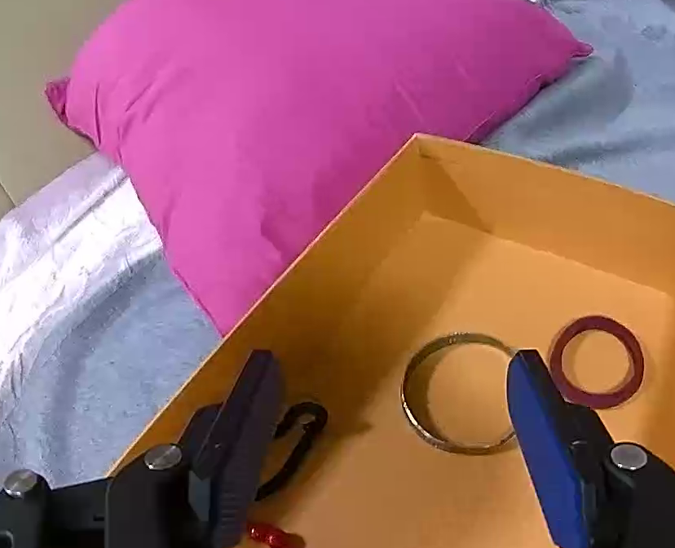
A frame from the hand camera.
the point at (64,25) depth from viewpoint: 0.444 metres.
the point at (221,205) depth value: 0.263 metres.
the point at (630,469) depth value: 0.068 metres.
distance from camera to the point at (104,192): 0.441 metres.
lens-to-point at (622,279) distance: 0.254 metres.
